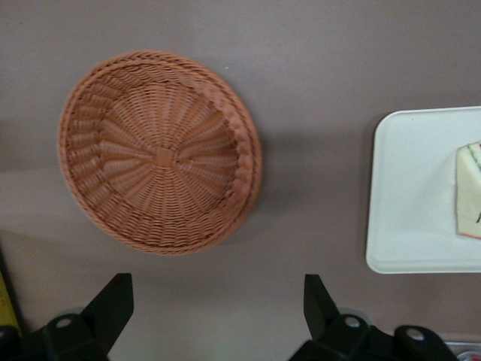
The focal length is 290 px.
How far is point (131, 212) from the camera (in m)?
0.478
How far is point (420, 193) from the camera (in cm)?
44.4
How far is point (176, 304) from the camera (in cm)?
55.5
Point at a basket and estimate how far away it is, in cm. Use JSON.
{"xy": [159, 147], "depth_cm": 44.1}
